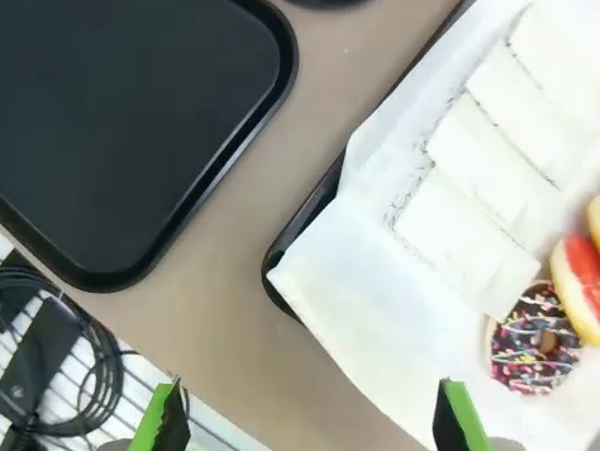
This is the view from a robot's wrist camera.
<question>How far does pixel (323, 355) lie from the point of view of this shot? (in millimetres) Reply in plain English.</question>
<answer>Along the camera's viewing axis, pixel (323, 355) is 353 millimetres out.</answer>
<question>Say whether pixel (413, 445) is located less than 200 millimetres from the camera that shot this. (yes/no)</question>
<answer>no</answer>
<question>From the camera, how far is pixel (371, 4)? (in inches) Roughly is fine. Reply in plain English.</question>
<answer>The distance between the lens and pixel (371, 4) is 13 inches.</answer>
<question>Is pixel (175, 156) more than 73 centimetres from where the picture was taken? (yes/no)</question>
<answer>no</answer>
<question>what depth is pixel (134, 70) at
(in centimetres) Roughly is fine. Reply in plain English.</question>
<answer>Pixel (134, 70) has a depth from the camera of 33 centimetres.</answer>
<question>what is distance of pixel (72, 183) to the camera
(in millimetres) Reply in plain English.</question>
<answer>The camera sees pixel (72, 183) at a depth of 329 millimetres.</answer>
